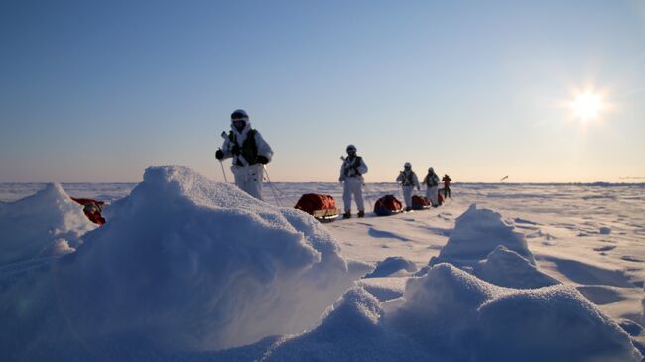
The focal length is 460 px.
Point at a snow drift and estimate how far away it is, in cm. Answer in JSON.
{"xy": [480, 239], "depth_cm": 459.1}
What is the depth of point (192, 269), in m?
2.101
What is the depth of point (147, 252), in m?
2.161
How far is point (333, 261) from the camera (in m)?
2.361
